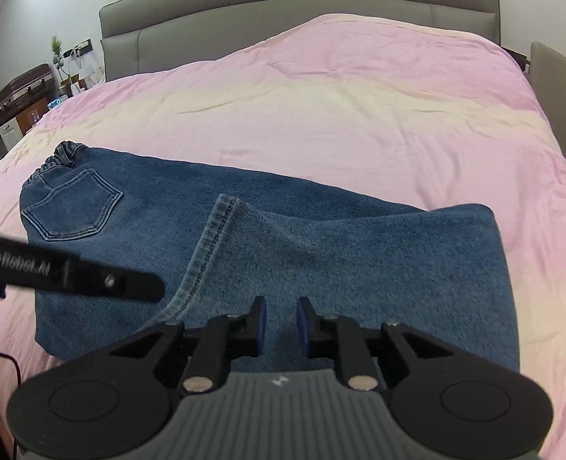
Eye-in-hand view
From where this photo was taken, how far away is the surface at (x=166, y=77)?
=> 650 mm
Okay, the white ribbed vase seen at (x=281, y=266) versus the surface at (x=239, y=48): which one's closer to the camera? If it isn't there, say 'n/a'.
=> n/a
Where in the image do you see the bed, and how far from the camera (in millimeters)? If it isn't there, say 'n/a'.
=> (x=360, y=116), 369 mm
